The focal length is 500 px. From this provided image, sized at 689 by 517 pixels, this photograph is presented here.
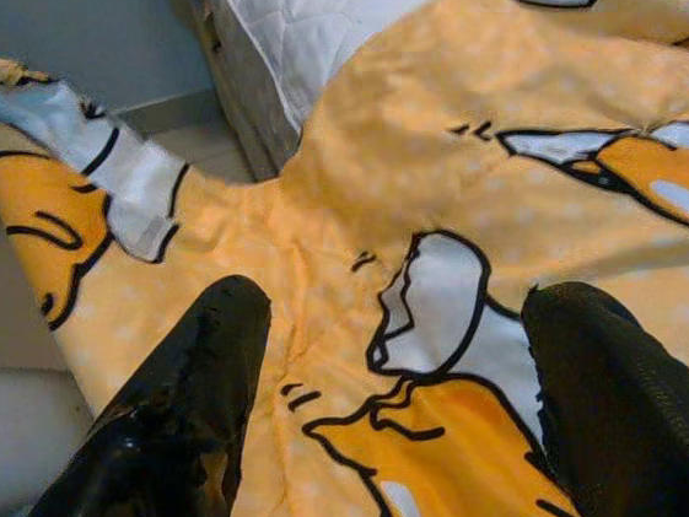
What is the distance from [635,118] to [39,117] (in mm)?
454

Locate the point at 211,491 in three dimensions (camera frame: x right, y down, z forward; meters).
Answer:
(-0.019, 0.033, 0.070)

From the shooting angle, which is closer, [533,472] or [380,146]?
[533,472]

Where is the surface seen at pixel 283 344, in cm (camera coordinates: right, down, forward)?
(-4.4, 6.3, 36.0)

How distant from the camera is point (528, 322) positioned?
0.10 metres

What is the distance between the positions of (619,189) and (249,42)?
0.56 m

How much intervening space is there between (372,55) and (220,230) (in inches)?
8.25

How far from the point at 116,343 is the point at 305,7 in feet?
1.58

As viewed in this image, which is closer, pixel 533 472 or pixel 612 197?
pixel 533 472

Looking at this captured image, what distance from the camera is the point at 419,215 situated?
0.37 m

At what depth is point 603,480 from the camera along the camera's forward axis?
0.07 m

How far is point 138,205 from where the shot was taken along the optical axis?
0.42 metres

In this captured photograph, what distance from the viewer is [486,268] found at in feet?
1.01

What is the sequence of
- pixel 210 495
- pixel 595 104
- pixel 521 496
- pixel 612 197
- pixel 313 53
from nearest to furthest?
pixel 210 495, pixel 521 496, pixel 612 197, pixel 595 104, pixel 313 53

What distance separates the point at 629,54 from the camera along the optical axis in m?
0.38

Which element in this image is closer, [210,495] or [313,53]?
[210,495]

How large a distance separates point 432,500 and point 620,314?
0.21 m

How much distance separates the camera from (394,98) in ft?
1.37

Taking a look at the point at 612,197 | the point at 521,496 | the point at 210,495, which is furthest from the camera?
the point at 612,197

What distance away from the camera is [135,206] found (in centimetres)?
41.0

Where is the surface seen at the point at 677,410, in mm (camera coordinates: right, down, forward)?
(42, 19, 60)

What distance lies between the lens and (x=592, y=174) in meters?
0.30

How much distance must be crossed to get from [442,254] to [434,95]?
5.50 inches
